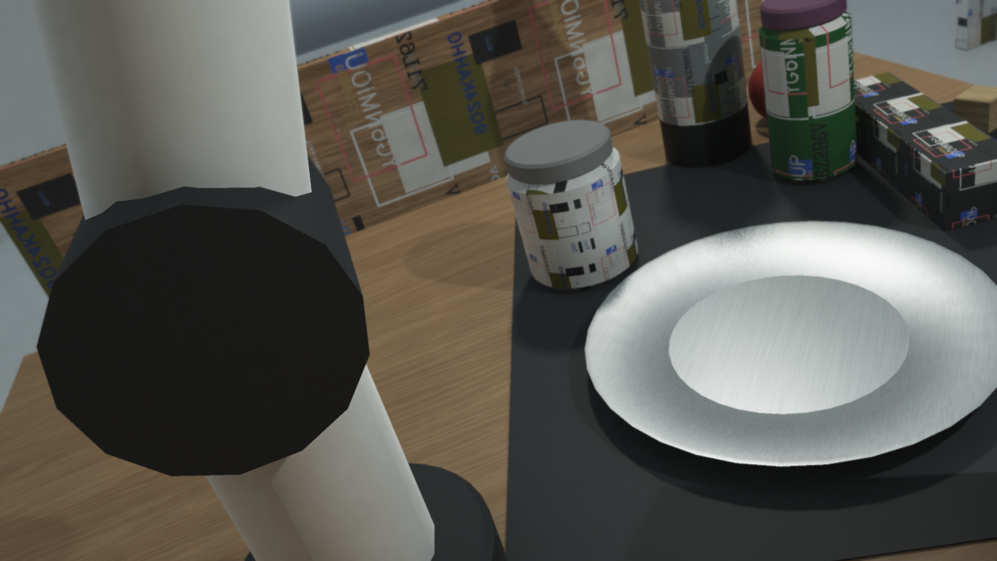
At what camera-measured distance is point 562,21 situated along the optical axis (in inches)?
36.26

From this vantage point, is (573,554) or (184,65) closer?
(184,65)

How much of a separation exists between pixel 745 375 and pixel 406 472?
0.694 ft

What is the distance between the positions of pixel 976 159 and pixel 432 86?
55.5cm

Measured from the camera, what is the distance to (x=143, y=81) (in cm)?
23.7

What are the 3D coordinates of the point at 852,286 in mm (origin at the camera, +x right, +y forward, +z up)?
(219, 511, -4)

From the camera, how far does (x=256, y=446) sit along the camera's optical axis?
0.28 metres

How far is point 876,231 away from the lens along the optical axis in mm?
535

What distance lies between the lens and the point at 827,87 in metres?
0.59

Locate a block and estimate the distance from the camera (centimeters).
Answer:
(978,107), 63.0 centimeters

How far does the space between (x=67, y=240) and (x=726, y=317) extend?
0.69m

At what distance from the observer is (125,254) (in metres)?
0.24

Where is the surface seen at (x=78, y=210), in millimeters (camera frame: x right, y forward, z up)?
(-435, 854, 73)

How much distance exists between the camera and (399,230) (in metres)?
0.77

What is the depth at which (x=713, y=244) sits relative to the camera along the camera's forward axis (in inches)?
22.60

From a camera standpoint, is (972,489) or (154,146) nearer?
(154,146)

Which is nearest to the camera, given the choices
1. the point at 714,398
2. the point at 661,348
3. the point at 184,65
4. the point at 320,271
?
the point at 184,65

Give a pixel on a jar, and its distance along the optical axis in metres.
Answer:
[809,88], 0.596 metres

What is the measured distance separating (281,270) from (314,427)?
0.06 meters
